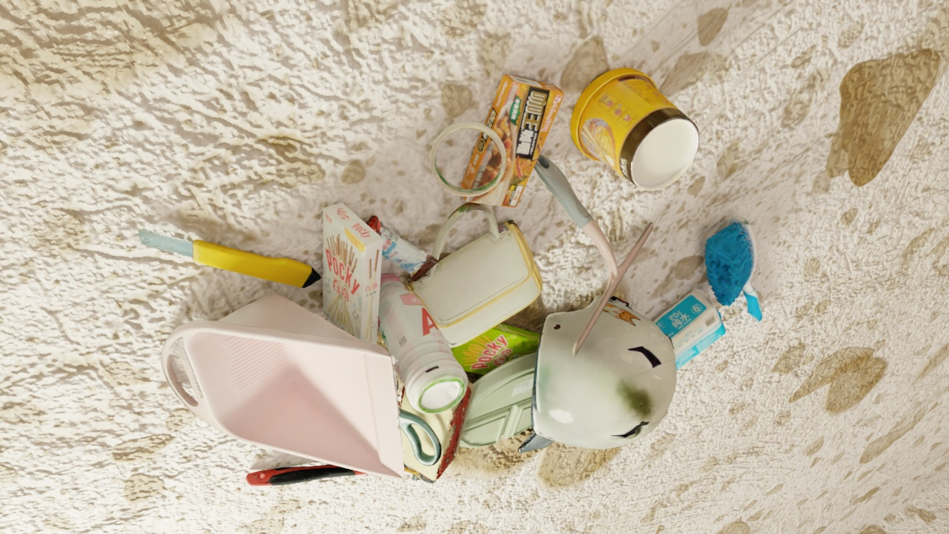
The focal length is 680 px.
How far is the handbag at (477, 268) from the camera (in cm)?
87.1
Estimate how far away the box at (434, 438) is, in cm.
98.1
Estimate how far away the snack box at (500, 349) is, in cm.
100.4
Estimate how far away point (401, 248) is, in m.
0.793
